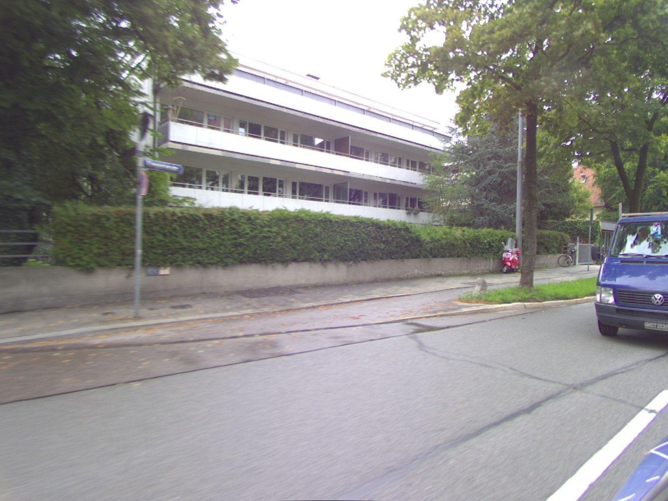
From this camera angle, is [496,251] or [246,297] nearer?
[246,297]

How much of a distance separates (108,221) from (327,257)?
6.18m

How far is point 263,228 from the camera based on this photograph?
11069 mm

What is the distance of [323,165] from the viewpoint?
929 inches

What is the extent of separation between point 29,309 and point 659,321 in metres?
10.9

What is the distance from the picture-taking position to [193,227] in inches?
388

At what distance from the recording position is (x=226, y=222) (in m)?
10.4

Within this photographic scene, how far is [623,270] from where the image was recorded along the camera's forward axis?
6876 millimetres

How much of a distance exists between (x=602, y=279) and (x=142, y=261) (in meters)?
9.12

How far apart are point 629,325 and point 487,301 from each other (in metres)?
3.68

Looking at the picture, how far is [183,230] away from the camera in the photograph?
9.70m

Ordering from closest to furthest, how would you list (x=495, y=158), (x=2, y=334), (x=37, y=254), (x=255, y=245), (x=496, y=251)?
(x=2, y=334)
(x=37, y=254)
(x=255, y=245)
(x=496, y=251)
(x=495, y=158)

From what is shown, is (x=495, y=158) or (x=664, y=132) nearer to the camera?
(x=664, y=132)

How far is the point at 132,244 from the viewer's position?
8929 mm

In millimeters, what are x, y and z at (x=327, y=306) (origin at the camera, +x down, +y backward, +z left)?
(1238, -9537, 154)

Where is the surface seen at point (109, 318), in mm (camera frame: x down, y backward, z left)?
(1155, -7304, 3971)

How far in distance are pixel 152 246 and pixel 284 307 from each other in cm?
330

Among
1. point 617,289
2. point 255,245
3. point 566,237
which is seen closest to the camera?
point 617,289

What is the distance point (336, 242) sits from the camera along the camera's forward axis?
42.3ft

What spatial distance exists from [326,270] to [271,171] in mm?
11628

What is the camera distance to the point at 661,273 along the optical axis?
21.1 ft

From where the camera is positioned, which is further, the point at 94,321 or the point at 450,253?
the point at 450,253

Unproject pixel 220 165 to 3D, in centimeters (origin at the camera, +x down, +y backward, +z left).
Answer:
(-414, -2100, 579)
